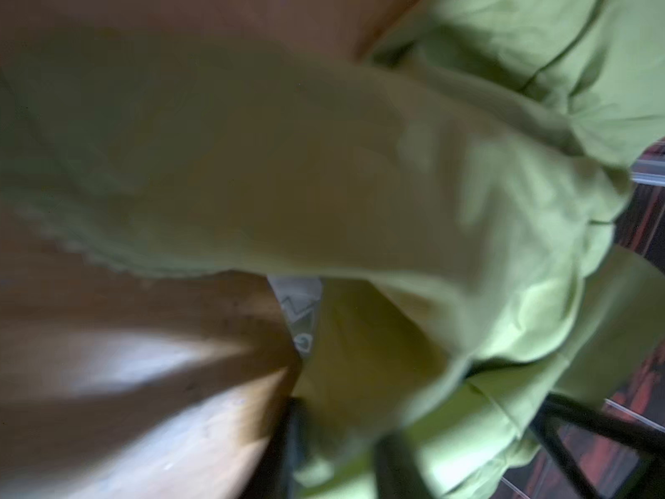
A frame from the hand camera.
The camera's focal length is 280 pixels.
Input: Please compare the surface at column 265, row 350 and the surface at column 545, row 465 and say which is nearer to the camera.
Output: surface at column 265, row 350
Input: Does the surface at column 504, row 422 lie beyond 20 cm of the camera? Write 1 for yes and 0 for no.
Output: 0
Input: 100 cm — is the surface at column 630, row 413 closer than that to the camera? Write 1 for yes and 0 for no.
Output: 1
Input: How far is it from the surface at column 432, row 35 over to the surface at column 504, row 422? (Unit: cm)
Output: 13.3
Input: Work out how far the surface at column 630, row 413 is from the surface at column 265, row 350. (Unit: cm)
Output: 66.2
